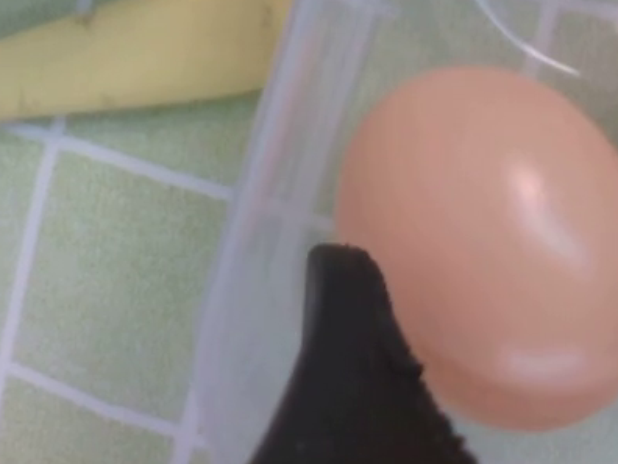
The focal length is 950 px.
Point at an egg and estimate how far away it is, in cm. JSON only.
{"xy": [501, 217], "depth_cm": 12.5}
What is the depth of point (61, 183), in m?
0.188
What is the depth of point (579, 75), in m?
0.157
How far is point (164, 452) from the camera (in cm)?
18.7
